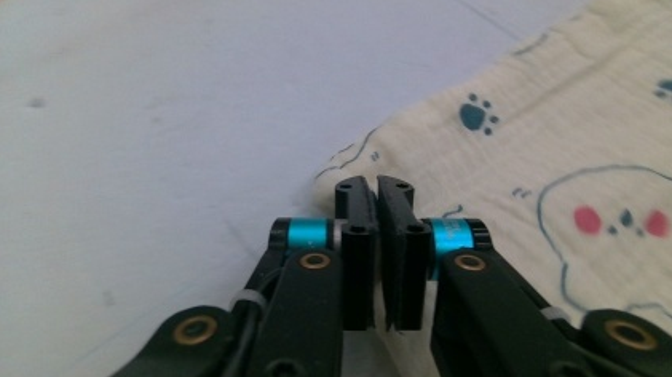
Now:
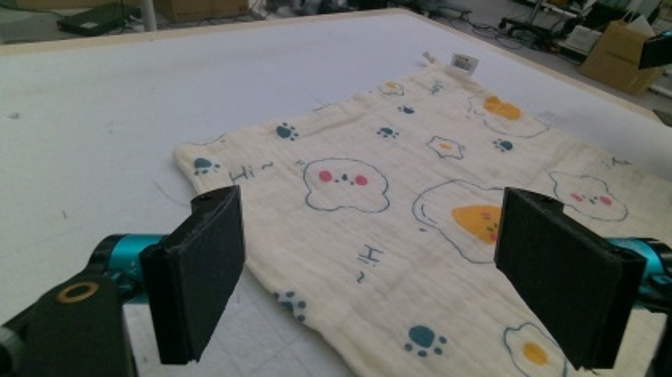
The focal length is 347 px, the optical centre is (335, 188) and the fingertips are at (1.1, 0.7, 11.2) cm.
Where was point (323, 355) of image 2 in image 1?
out of view
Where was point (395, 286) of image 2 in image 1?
out of view
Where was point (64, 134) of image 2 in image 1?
[99, 132]
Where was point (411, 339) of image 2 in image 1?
out of view
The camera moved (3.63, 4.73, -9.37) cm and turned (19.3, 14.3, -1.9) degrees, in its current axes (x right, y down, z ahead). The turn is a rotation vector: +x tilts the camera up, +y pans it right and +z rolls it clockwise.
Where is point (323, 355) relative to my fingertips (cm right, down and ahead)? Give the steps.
In image 1: out of view, so can't triangulate
Depth by eye ≈ 13.3 cm
Right of the camera = (x − centre x) × depth ÷ focal length = (323 − 335) × 13.3 ÷ 347 = -0.5 cm
Down from the camera = (y − centre y) × depth ÷ focal length = (355 − 188) × 13.3 ÷ 347 = 6.4 cm
From the fingertips = (right, down, depth) − fingertips = (-0.5, 6.4, 13.3) − (1.1, 0.7, 11.2) = (-1.6, 5.7, 2.1) cm
Is that point where the fingertips would close? no
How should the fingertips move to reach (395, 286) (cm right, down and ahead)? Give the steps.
In image 1: out of view, so can't triangulate
Depth by eye ≈ 16.2 cm
Right of the camera = (x − centre x) × depth ÷ focal length = (395 − 335) × 16.2 ÷ 347 = 2.8 cm
Down from the camera = (y − centre y) × depth ÷ focal length = (286 − 188) × 16.2 ÷ 347 = 4.6 cm
From the fingertips = (right, down, depth) − fingertips = (2.8, 4.6, 16.2) − (1.1, 0.7, 11.2) = (1.7, 3.9, 5.0) cm
Is that point where the fingertips would close? no
